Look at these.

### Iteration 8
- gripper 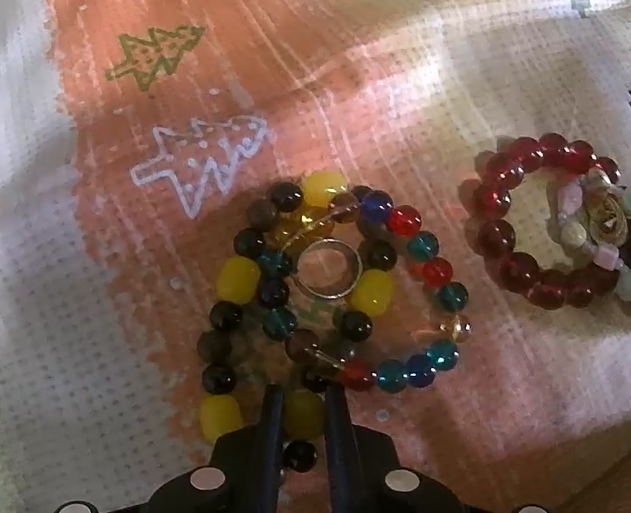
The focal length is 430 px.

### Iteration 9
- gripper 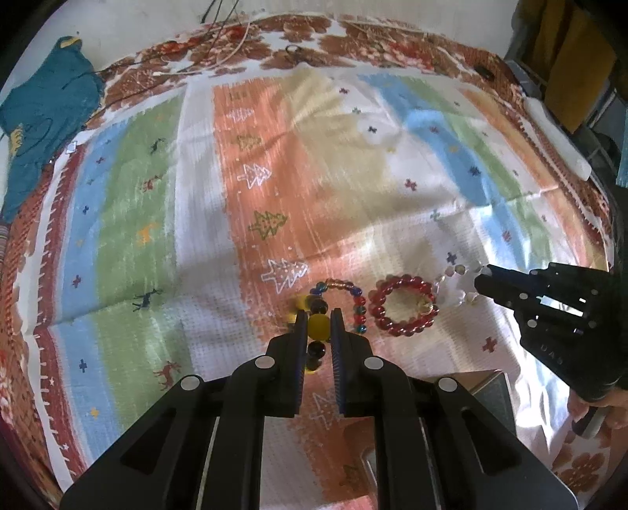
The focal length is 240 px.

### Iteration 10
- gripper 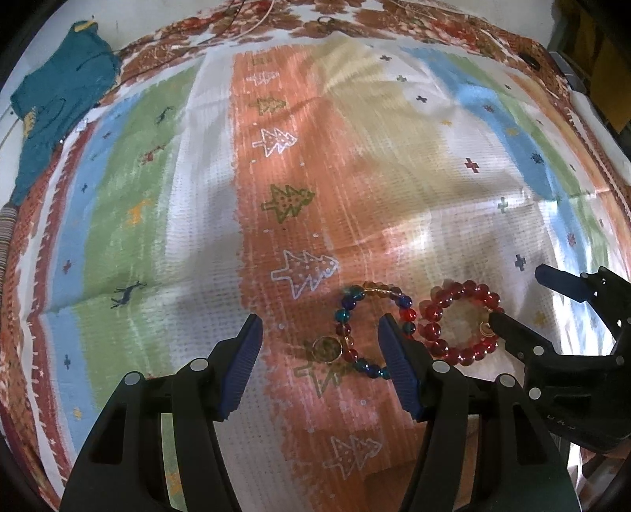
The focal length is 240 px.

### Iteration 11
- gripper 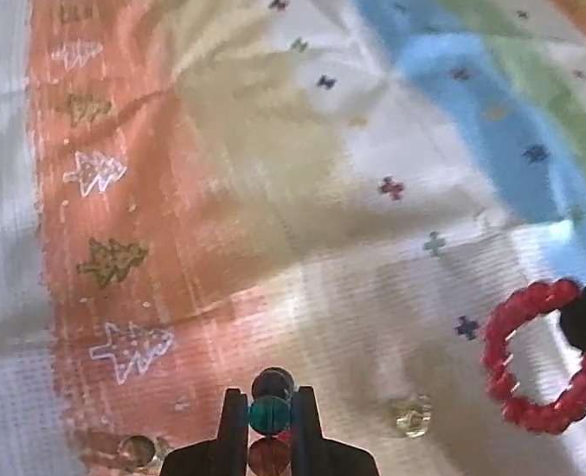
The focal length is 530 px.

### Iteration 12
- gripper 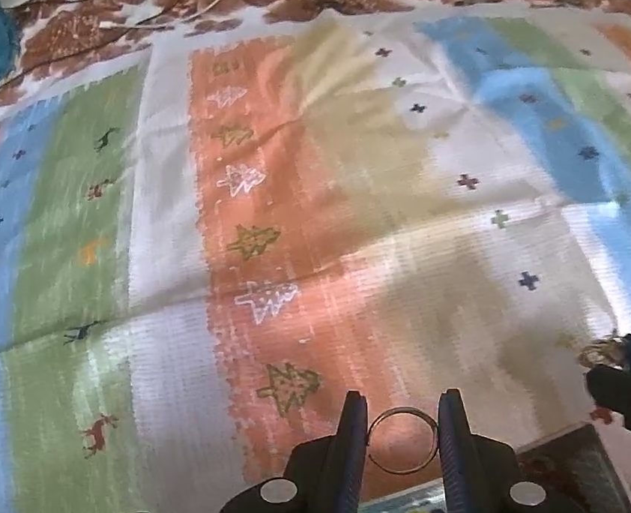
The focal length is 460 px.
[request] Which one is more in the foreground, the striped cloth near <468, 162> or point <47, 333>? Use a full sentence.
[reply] Of point <47, 333> and the striped cloth near <468, 162>, the one nearer the lens is point <47, 333>.
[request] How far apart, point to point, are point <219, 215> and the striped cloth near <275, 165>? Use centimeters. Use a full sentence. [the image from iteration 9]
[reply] The direct distance between point <219, 215> and the striped cloth near <275, 165> works out to 9.3 cm.
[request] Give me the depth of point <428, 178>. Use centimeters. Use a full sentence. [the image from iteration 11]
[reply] The camera sees point <428, 178> at a depth of 36.9 cm.
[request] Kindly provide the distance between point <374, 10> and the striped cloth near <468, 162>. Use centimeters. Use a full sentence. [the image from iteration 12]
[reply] The actual distance between point <374, 10> and the striped cloth near <468, 162> is close to 36.3 cm.
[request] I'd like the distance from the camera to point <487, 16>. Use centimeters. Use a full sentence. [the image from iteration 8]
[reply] The distance between the lens and point <487, 16> is 14.6 cm.
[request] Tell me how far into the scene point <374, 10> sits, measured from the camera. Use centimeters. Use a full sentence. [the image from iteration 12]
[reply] The z-distance from the camera to point <374, 10> is 61.8 cm.
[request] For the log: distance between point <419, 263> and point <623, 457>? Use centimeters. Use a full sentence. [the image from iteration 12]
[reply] The actual distance between point <419, 263> and point <623, 457> is close to 20.1 cm.
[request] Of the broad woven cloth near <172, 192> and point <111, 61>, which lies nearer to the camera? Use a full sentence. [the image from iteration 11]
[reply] Comparing how far the broad woven cloth near <172, 192> and point <111, 61> are from the camera, the nearer is the broad woven cloth near <172, 192>.
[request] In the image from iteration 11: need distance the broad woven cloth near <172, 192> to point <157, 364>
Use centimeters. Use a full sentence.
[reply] A straight line from the broad woven cloth near <172, 192> to point <157, 364> would be 11.7 cm long.
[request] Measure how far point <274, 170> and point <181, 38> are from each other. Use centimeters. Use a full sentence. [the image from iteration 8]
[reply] In the real scene, point <274, 170> and point <181, 38> are separated by 7.5 cm, point to point.
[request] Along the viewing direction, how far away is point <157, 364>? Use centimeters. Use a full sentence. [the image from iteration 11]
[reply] The camera depth at point <157, 364> is 25.8 cm.
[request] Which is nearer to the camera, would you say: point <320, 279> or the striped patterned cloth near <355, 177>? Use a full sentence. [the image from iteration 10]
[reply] Weighing point <320, 279> against the striped patterned cloth near <355, 177> for camera distance, the nearer is point <320, 279>.
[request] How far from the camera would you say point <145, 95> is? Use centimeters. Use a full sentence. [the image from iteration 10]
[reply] The distance from the camera to point <145, 95> comes out to 25.8 cm.
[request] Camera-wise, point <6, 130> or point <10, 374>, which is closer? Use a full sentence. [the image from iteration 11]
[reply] Between point <6, 130> and point <10, 374>, the one closer to the camera is point <10, 374>.
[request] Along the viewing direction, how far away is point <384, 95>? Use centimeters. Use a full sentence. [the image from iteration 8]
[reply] From the lens, point <384, 95> is about 13.8 cm away.
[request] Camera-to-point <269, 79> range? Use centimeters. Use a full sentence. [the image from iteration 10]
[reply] Relative to the camera, point <269, 79> sits at a depth of 24.2 cm.
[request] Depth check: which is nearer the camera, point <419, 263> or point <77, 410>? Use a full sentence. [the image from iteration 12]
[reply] The nearer to the camera, of point <419, 263> and point <77, 410>, is point <77, 410>.
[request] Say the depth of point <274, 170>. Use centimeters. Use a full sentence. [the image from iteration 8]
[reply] Looking through the camera, point <274, 170> is about 13.1 cm away.
